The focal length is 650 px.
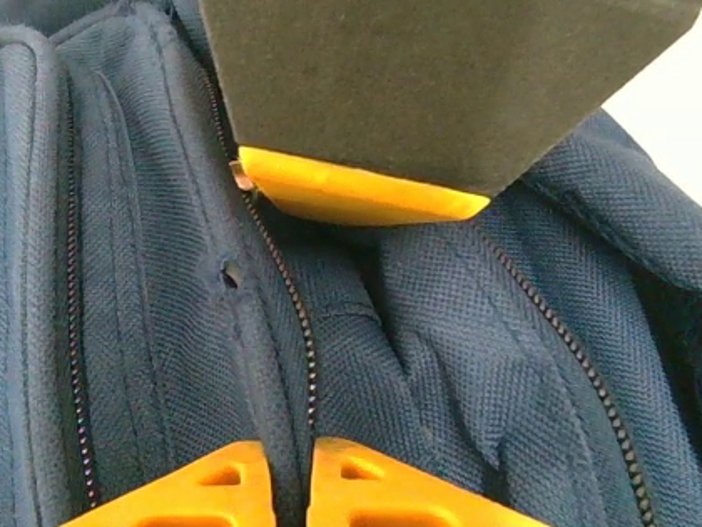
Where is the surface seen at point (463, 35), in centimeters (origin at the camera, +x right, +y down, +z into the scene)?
(1.1, -2.3, 6.7)

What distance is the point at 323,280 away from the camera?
116 mm

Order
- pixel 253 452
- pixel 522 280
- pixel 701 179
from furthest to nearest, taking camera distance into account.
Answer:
1. pixel 701 179
2. pixel 522 280
3. pixel 253 452

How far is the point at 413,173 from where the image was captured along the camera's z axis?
9.0cm

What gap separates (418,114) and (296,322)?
0.04m

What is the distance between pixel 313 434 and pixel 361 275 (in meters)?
0.04

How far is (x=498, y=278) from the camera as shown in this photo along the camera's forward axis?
4.40 inches

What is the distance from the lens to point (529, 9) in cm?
6.3

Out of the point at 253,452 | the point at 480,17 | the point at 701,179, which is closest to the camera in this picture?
the point at 480,17

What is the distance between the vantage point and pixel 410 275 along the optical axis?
0.12 meters

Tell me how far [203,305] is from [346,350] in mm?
26

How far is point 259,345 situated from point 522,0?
0.190ft

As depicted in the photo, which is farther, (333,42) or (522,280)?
(522,280)

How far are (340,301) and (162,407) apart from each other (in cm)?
3.5

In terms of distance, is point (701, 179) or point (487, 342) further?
point (701, 179)

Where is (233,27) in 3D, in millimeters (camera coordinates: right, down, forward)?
(-13, -26, 69)

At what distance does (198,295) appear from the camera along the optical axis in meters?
0.11

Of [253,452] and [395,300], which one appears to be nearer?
[253,452]

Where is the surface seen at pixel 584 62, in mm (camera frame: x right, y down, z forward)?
(24, -21, 69)

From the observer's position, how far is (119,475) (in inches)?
3.99

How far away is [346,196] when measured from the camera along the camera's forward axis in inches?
3.71

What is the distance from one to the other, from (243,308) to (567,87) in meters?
0.06

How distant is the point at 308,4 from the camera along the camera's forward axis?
6.5cm
